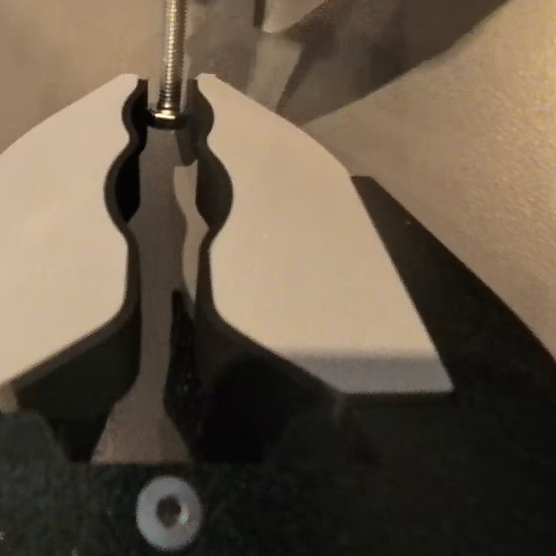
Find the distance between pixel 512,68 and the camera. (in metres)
about 0.12 metres

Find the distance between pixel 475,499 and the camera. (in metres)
about 0.07 metres

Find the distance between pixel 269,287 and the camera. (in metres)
about 0.08 metres

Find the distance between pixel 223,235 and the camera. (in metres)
about 0.08 metres

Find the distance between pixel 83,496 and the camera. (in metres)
about 0.06 metres

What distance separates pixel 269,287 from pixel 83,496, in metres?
about 0.03 metres

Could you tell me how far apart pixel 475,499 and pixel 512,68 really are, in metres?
about 0.08 metres

